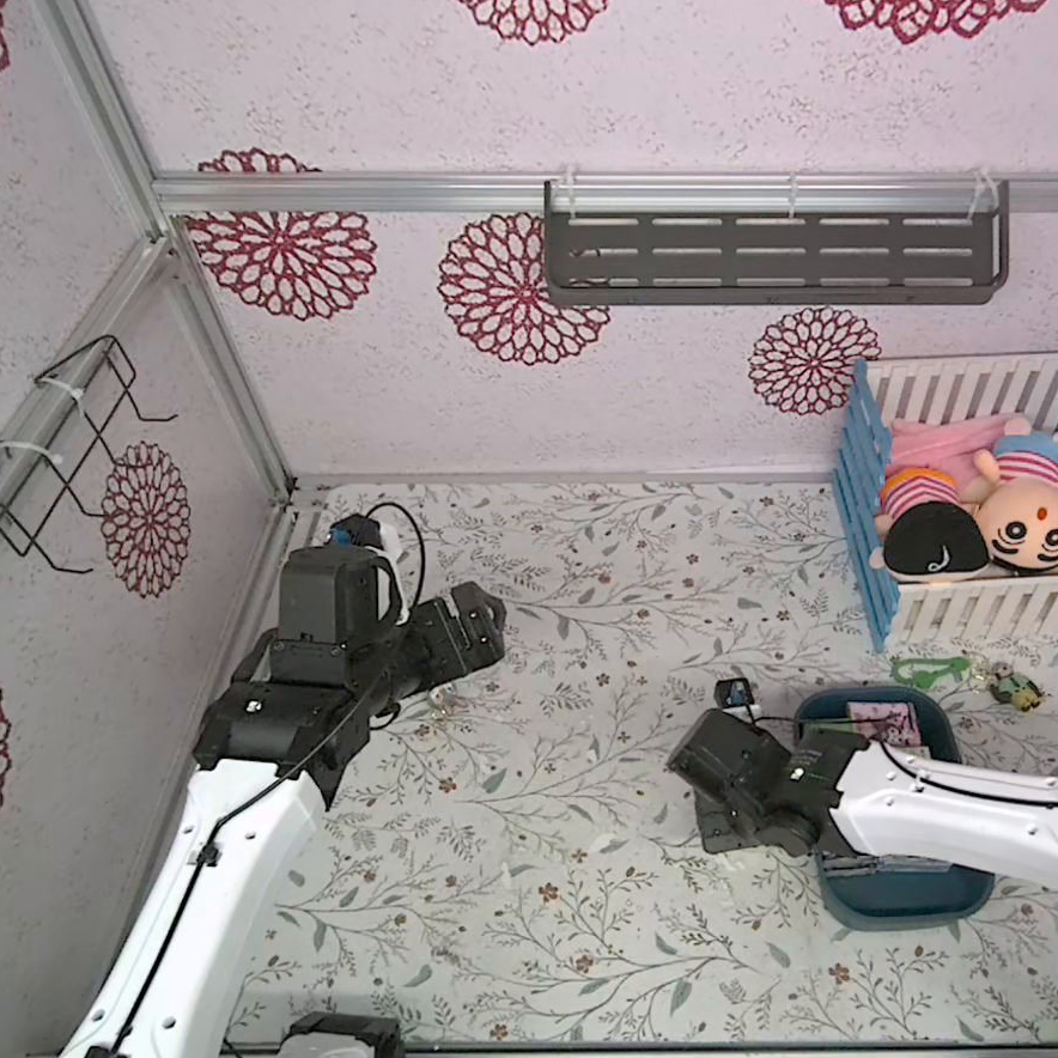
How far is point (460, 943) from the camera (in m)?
0.850
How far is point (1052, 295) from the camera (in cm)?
108.7
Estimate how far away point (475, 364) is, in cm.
114.5
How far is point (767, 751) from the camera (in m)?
0.684
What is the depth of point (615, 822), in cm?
92.6
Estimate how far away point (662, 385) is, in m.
1.177
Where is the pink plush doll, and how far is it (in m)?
(936, 457), 1.139 m
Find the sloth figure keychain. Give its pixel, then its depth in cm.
(1019, 691), 100.9 cm
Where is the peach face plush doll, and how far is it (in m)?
(1027, 490), 1.042 m
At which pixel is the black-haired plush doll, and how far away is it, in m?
(931, 535), 1.016 m
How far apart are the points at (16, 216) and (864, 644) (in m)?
0.944
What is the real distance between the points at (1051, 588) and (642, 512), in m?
0.518
